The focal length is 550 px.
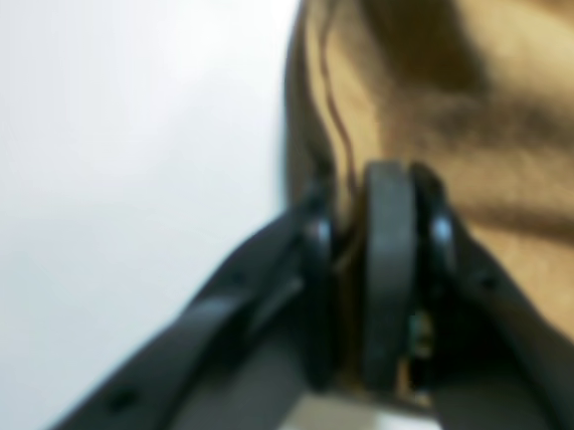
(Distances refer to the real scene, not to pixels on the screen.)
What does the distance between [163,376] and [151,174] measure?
0.209 ft

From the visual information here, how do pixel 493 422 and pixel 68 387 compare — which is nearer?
pixel 493 422

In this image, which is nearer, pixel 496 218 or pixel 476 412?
pixel 476 412

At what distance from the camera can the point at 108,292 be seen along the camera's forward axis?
12.3 centimetres

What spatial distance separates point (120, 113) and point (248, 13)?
0.036m

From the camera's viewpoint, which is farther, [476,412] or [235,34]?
[235,34]

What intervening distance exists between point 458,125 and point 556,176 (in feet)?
0.092

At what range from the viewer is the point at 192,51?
0.408ft

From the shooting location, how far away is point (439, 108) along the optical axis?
130 millimetres

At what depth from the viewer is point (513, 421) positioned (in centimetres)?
6.6

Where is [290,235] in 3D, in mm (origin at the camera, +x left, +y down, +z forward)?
(-1, 4, 96)

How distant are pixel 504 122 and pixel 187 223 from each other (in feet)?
0.255

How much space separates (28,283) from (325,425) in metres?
0.072

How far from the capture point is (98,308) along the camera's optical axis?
0.123 meters

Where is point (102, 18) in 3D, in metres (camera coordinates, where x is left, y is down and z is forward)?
(0.038, -0.041, 0.123)

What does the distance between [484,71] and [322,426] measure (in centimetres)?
9.2

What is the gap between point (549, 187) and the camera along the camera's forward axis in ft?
0.424

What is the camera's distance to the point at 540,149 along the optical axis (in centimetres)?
12.8

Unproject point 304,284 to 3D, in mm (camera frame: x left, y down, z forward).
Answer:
(-3, 12, 93)

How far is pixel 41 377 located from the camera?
4.81 inches

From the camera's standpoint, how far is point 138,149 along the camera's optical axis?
123 millimetres
